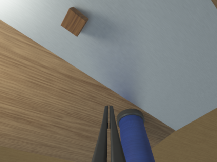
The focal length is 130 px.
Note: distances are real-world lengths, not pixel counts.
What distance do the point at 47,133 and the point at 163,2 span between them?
523mm

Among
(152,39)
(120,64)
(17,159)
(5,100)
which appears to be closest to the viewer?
(152,39)

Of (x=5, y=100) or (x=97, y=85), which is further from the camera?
(x=5, y=100)

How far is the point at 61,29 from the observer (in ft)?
0.859

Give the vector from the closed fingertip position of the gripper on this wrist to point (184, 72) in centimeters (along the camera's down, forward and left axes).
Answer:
(-4.7, 20.9, -19.5)

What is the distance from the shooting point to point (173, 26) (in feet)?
0.860

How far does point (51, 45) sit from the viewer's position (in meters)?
0.279

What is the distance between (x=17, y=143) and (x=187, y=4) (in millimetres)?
689

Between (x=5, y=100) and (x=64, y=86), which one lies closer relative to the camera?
(x=64, y=86)

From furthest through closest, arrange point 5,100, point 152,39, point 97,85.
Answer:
point 5,100 → point 97,85 → point 152,39

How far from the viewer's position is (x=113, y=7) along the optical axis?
241 mm

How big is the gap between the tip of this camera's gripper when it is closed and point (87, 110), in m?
0.296

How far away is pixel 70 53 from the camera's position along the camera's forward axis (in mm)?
291

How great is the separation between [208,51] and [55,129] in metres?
0.510

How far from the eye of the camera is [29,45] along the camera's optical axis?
0.918 ft

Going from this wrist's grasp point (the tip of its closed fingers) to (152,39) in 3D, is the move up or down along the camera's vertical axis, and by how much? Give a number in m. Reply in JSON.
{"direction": "up", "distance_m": 0.117}

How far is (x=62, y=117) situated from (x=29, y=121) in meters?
0.115

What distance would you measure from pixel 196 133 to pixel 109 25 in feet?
6.051

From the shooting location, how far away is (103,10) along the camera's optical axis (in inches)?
9.60

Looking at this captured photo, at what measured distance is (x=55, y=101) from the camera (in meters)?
0.375

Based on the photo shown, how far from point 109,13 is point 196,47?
214 mm

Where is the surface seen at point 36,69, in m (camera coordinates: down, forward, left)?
(-0.028, 0.314, 0.179)

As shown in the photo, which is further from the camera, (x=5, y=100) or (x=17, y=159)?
(x=17, y=159)

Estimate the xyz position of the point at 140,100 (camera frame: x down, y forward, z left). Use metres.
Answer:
(0.060, 0.377, -0.095)

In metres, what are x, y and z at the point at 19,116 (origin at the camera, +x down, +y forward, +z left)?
(0.118, 0.408, 0.289)

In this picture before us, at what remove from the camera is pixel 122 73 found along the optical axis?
323 millimetres

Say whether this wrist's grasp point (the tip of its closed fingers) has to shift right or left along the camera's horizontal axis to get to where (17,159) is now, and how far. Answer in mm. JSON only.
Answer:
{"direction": "left", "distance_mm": 1328}
